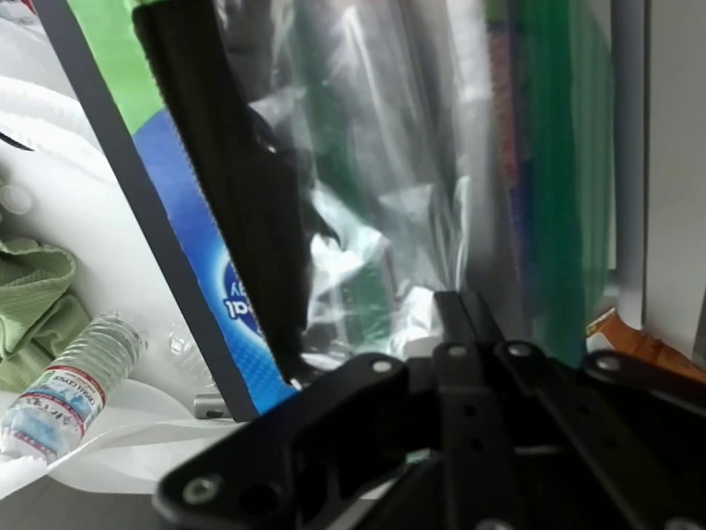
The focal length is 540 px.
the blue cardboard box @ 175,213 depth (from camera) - 17.4 cm.
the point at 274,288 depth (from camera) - 18.8 cm.
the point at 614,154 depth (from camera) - 22.0 cm.
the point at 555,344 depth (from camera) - 17.6 cm.
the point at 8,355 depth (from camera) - 52.7 cm.
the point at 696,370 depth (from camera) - 45.6 cm.
